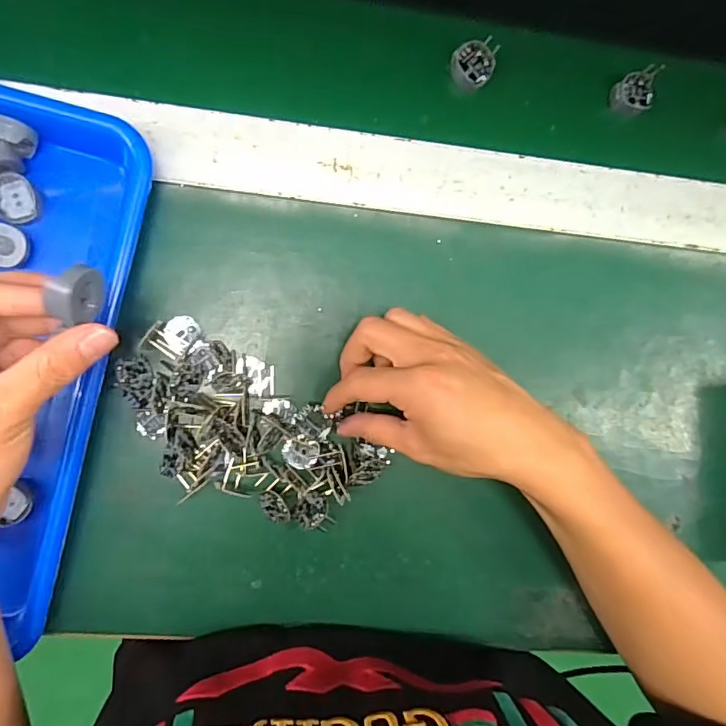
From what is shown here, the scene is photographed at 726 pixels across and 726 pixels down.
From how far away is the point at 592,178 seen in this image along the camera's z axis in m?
0.37

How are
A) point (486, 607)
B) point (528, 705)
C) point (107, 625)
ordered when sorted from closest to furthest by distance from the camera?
point (528, 705) < point (107, 625) < point (486, 607)

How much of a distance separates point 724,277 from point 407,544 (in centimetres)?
30.3

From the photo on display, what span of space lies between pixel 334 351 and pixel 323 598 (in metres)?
0.17

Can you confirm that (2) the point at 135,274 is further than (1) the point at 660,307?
No

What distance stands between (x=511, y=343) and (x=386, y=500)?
0.14 meters

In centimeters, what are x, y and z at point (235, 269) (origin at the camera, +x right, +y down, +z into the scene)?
(-8.5, -6.3, 33.7)

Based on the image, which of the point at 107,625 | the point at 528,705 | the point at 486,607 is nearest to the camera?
the point at 528,705

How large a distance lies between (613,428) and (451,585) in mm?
161

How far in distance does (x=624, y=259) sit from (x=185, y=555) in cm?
36.5

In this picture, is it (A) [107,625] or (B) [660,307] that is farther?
(B) [660,307]

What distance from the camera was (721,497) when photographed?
15.60 inches

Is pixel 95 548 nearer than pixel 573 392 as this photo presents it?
Yes

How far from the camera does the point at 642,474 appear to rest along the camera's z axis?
379 millimetres

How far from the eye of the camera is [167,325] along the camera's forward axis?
1.064 feet

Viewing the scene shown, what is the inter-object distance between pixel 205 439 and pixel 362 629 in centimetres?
16.7

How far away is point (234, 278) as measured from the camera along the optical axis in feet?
1.11

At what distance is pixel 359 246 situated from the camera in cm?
34.4

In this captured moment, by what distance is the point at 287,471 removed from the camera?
1.107ft

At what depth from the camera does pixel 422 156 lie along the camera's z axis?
34.9cm

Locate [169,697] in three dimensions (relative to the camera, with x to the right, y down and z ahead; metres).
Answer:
(-0.102, 0.177, 0.264)

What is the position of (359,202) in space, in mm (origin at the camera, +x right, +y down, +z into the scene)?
(-3, -108, 344)

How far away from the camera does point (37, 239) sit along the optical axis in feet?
1.01
